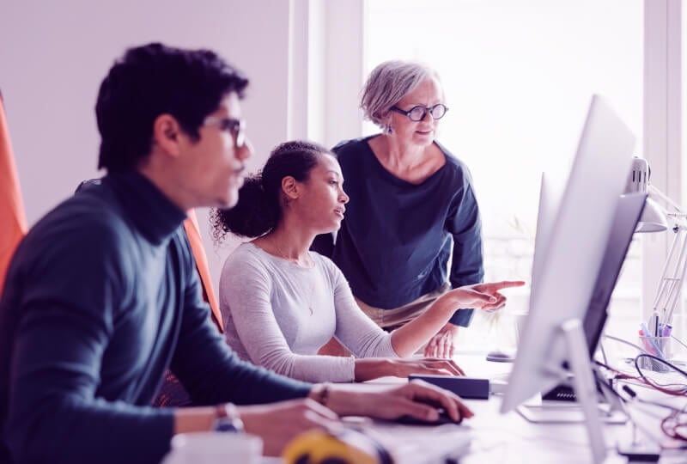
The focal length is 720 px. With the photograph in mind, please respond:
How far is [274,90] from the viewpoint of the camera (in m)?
2.87

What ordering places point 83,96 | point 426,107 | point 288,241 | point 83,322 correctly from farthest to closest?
point 83,96 > point 426,107 > point 288,241 > point 83,322

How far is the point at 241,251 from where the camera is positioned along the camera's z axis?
1847 millimetres

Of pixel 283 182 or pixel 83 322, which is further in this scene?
pixel 283 182

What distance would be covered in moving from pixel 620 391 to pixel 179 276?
0.96 meters

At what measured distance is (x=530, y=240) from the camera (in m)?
3.09

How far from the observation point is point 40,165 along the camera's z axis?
2.98 meters

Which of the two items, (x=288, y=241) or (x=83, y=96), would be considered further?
(x=83, y=96)

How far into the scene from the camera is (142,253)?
1.06 m

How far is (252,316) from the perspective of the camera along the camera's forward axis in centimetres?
168

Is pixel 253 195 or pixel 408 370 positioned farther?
pixel 253 195

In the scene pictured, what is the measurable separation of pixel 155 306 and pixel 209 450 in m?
0.50

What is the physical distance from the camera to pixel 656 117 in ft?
9.64

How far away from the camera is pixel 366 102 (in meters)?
2.63

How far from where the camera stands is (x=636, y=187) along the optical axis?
6.08ft

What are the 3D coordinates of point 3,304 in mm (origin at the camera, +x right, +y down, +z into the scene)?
(-462, 98, 972)

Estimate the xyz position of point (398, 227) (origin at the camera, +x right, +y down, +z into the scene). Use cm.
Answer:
(20, -2, 256)

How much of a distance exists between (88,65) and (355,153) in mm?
1260

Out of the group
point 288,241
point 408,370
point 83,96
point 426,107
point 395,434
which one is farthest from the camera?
point 83,96

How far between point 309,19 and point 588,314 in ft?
6.99

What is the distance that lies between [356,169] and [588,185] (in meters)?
1.68

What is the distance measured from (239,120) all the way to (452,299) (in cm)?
100

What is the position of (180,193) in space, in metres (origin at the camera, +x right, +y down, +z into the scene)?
(-0.25, -0.06, 1.12)
